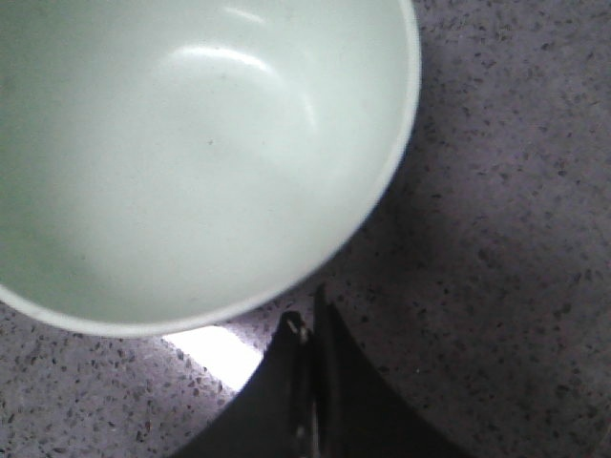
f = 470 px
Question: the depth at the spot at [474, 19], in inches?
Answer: About 7.1 in.

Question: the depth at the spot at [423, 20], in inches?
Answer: About 7.2 in.

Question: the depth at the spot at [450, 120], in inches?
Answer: About 6.7 in.

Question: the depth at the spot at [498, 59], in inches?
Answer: About 6.9 in.

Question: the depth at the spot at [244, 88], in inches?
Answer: About 6.8 in.

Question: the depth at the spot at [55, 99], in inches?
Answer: About 6.2 in.

